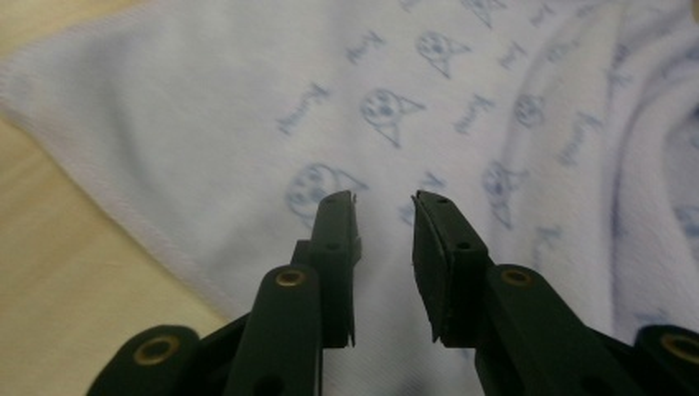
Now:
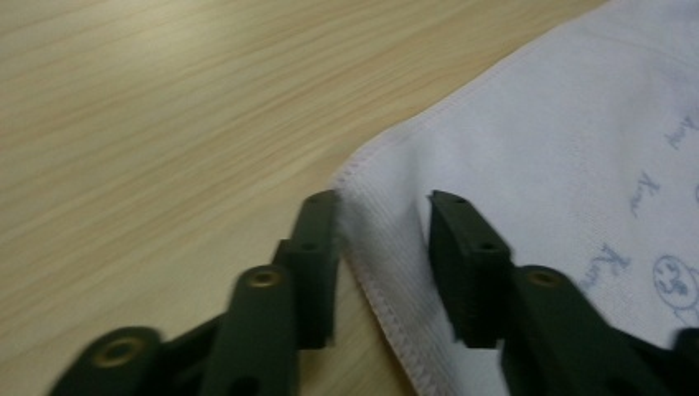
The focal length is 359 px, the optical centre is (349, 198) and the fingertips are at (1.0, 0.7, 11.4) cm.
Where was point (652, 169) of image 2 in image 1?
[379, 27]
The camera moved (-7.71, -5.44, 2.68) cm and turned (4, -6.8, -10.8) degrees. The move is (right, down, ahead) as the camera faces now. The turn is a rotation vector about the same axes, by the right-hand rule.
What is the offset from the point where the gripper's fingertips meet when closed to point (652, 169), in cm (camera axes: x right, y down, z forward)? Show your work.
Same point in image 1: (379, 27)
Lens distortion: small
With the camera's turn undone = (379, 27) rotated by (-4, 6.8, 10.8) degrees = (450, 66)
Parallax in x = 450 − 652 = -202 px
Pixels from centre = 450 − 349 = 101 px
Depth = (focal length × move right − pixels from centre × move ahead) / parallax = (359 × (-7.71) − 101 × 2.68) / (-202) = (-2767.89 − 270.68) / (-202) = -3038.57 / (-202) = 15.0 cm
Right of the camera = (x − centre x) × depth / focal length = (652 − 349) × 15.0 / 359 = 12.7 cm
Down from the camera = (y − centre y) × depth / focal length = (169 − 198) × 15.0 / 359 = -1.2 cm
From the fingertips = (right, down, depth) − fingertips = (12.7, -1.2, 15.0) − (1.0, 0.7, 11.4) = (11.7, -1.9, 3.6) cm
Between the fingers? no
